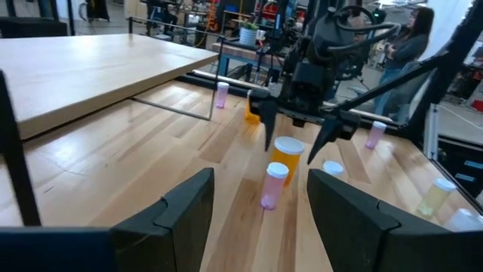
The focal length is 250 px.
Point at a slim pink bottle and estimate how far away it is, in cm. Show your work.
Location: (222, 86)
Edges: (219, 107), (223, 82)
Span in pixels = sqrt((223 - 219)^2 + (107 - 82)^2) = 25 px
Actual span: about 6.6 cm
Distance = focal length * actual span / span in pixels = 250 * 6.6 / 25 = 66.0 cm
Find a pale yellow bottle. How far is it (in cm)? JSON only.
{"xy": [441, 188], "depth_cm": 35.5}
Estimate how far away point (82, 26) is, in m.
4.007
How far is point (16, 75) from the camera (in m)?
0.203
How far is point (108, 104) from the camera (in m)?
0.209
